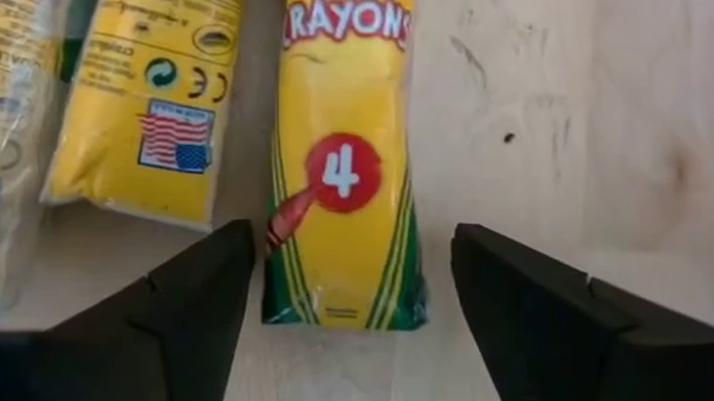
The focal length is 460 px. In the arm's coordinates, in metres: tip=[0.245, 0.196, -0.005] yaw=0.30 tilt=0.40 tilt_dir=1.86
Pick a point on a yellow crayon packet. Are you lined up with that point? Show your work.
Yellow crayon packet: pixel (137, 156)
Going straight down, the gripper lands at: (348, 236)
Gap right in the picture ≈ -0.043 m
Gap up in the picture ≈ 0.019 m
Picture right, in the arm's axes = (cos(yaw), sin(yaw)) = (cos(0.30), sin(0.30)) = (0.955, 0.296)
Picture up, in the arm's axes = (-sin(yaw), cos(yaw)) = (-0.296, 0.955)
Move = gap right × picture right + gap up × picture up = -0.043 × (0.955, 0.296) + 0.019 × (-0.296, 0.955) = (-0.047, 0.005) m
Goal = tip + move = (0.245, 0.196) + (-0.047, 0.005) = (0.198, 0.201) m
Distance to move = √((-0.047)² + 0.005²) = 0.047 m
Lined up (within 0.02 m)? 0.047 ≥ 0.02, so no
